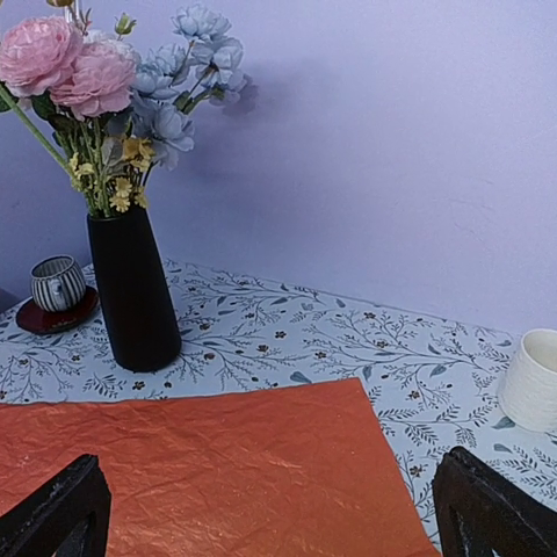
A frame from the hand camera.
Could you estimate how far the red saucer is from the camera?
~23.4 inches.
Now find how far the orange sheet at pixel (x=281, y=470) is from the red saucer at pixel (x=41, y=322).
~18.8 inches.
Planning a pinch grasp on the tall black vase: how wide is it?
~3.3 inches.
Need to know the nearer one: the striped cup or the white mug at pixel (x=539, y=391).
The white mug.
